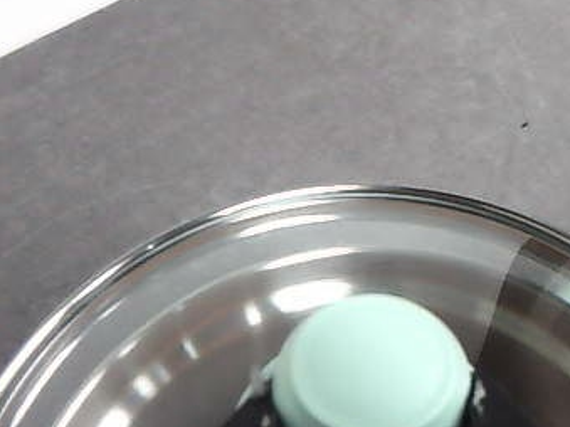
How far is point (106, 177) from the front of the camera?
17.49 inches

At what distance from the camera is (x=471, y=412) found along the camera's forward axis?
0.103 meters

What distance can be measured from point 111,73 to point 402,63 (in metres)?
0.188

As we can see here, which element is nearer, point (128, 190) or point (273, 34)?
point (128, 190)

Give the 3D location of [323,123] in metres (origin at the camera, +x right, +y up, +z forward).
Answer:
(0.024, 0.055, 0.468)

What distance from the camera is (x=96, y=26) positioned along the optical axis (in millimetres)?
543

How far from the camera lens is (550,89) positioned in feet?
1.571

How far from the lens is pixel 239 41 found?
1.726 ft

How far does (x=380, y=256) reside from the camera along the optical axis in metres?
0.183

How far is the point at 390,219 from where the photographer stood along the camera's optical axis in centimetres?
18.5

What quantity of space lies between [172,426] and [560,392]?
0.273 feet

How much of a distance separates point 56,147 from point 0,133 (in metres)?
0.036

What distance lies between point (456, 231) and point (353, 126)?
0.942ft

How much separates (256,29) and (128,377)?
15.78 inches

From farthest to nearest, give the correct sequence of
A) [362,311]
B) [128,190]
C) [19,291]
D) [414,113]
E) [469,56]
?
[469,56], [414,113], [128,190], [19,291], [362,311]

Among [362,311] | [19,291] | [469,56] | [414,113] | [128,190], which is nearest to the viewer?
[362,311]

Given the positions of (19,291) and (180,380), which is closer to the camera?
(180,380)

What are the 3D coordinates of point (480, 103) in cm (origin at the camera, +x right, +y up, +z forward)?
(12.3, 7.0, 47.3)

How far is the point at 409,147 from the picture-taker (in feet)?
1.478

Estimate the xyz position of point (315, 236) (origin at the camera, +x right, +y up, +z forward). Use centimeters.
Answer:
(0.7, -0.5, 18.4)

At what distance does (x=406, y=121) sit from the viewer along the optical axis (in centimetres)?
46.5

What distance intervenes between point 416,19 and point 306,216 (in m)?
0.388
